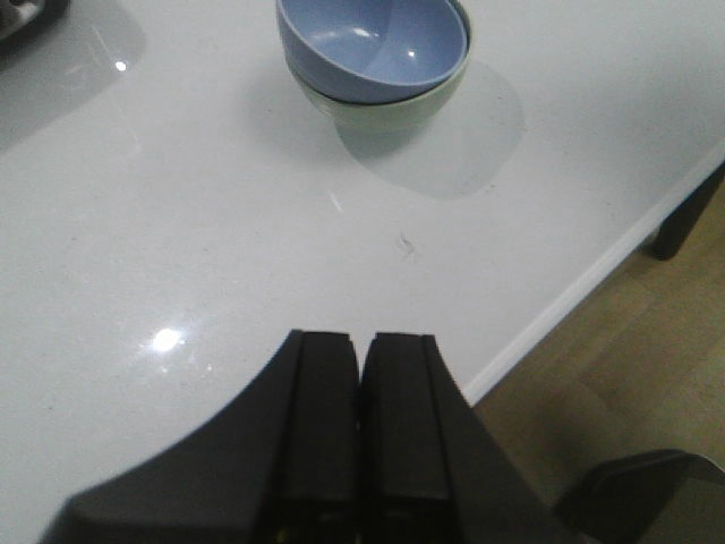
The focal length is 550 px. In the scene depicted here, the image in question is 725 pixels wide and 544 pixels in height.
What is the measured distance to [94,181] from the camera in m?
0.431

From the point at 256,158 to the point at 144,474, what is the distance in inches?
14.79

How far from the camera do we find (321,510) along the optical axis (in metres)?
0.070

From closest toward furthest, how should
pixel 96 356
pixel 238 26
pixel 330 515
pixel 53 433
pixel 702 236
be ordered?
1. pixel 330 515
2. pixel 53 433
3. pixel 96 356
4. pixel 238 26
5. pixel 702 236

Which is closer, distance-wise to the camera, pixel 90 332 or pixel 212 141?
pixel 90 332

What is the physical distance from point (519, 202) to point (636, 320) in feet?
2.922

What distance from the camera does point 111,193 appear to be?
42.3 centimetres

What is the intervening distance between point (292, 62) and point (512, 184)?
0.173 m

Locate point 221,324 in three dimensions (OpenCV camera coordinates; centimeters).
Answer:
(-9.2, 5.0, 35.9)

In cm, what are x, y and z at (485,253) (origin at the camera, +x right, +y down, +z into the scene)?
(8.0, 0.4, 36.6)

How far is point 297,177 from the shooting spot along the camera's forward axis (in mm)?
413

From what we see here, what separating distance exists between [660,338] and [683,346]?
0.042 m

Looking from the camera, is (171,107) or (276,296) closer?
(276,296)

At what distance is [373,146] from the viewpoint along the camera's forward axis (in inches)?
16.52

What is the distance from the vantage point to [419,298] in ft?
1.163

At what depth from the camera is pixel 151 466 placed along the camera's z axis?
0.069 meters

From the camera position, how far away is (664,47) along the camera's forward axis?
1.445ft

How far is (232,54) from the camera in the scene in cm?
48.7

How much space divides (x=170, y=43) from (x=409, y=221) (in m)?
0.289

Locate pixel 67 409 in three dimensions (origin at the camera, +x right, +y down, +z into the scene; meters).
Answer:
(-0.180, 0.099, 0.341)

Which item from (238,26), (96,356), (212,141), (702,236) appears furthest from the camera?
(702,236)

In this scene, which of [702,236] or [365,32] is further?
[702,236]
